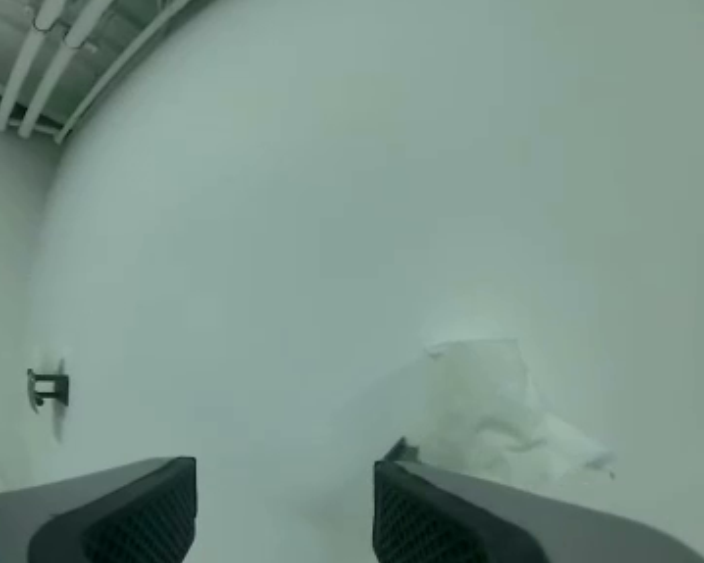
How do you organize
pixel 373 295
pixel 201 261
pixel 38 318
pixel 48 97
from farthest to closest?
pixel 48 97, pixel 38 318, pixel 201 261, pixel 373 295

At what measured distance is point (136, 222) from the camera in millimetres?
608

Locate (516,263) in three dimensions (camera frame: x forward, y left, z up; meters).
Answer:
(0.292, -0.164, 0.020)

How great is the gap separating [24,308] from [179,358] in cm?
181.4

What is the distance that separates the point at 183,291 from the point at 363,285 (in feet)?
1.093

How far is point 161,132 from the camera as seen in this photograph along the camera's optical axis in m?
0.675

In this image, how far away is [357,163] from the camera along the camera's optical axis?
0.393m

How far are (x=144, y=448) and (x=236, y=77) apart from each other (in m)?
0.825

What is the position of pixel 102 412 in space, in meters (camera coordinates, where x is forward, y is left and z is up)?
(0.505, 0.588, -0.310)

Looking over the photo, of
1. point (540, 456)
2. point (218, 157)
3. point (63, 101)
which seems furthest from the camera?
point (63, 101)

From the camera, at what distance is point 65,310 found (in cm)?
73.4

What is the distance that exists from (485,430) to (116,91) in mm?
1911

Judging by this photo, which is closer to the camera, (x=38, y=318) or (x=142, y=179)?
(x=142, y=179)

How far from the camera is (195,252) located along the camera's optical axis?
48.0 centimetres

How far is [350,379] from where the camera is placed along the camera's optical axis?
0.322m

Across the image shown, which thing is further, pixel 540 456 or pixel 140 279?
pixel 140 279

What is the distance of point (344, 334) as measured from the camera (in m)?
0.338

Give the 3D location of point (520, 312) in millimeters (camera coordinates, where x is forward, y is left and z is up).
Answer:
(280, -164, -27)

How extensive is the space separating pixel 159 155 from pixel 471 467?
34.04 inches

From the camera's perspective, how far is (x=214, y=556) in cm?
31.0

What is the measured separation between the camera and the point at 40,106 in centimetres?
104.1

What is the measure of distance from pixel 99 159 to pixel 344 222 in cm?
120.8

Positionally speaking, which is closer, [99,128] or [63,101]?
[99,128]
